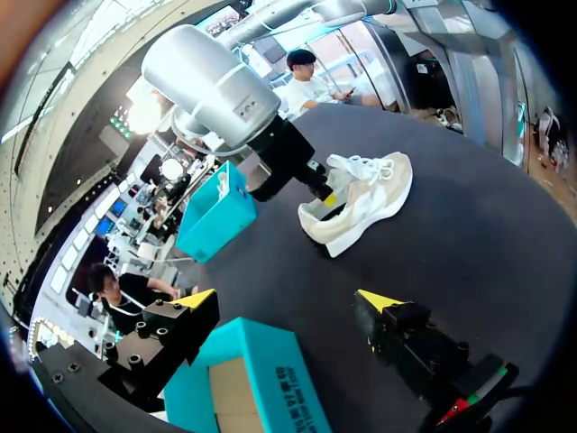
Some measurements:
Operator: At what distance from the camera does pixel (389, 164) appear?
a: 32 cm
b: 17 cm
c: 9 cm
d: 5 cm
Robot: a
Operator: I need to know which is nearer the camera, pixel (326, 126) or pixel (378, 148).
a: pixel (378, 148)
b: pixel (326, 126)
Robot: a
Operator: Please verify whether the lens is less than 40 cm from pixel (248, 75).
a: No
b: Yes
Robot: b
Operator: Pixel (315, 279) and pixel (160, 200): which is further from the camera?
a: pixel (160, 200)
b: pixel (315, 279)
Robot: a
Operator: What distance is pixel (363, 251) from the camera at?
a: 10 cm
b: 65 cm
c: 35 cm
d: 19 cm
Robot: c
